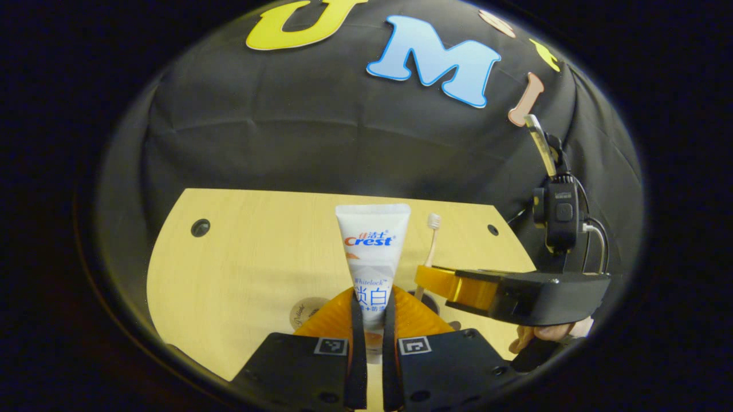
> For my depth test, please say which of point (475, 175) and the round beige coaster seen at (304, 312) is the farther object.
Point (475, 175)
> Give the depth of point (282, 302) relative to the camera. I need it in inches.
11 inches
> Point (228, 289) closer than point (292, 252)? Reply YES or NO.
YES
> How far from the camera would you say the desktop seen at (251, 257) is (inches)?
13 inches
